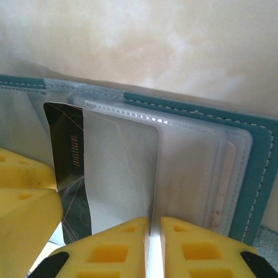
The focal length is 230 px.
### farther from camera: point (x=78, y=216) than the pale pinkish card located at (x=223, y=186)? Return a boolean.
true

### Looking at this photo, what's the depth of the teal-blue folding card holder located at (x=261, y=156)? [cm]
6.9 cm

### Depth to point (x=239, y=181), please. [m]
0.074 m

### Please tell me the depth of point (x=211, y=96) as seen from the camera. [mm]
75 mm

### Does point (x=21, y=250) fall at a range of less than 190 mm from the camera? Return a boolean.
true

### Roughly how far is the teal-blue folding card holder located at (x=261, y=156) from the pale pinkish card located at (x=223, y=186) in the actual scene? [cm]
1.6 cm

